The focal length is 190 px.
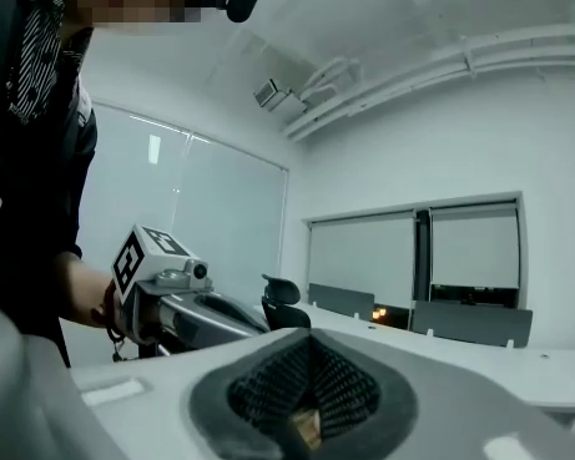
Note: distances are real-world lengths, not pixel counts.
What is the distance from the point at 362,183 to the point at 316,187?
2.151 feet

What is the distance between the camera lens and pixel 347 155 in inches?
77.88

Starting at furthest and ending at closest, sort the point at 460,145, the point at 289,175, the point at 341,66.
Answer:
the point at 289,175 > the point at 341,66 > the point at 460,145

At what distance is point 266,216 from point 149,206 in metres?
1.162

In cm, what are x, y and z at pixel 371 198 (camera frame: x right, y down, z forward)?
(79.5, -30.5, 167.1)

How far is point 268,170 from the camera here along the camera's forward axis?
215.6 centimetres

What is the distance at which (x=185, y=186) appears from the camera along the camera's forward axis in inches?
64.04

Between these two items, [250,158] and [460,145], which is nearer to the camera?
[460,145]

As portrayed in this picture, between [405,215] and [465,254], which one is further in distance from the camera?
[405,215]

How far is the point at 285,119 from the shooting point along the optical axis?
7.349ft

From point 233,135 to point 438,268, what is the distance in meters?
2.372

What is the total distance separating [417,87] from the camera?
117.7cm

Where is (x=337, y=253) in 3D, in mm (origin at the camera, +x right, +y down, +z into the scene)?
(561, 269, 2051)

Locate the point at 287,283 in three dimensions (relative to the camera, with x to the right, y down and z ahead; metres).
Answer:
(-0.003, 0.326, 1.115)

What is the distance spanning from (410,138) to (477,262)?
1.218 m

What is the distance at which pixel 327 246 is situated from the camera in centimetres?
218.5

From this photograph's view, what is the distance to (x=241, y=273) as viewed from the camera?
1.904 metres

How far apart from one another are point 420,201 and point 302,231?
56.37 inches

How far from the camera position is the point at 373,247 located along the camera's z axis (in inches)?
67.75

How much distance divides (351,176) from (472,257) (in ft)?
4.547

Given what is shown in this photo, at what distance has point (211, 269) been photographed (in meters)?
1.729

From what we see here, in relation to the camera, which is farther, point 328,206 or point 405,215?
point 328,206

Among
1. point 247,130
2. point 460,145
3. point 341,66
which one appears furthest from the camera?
point 247,130
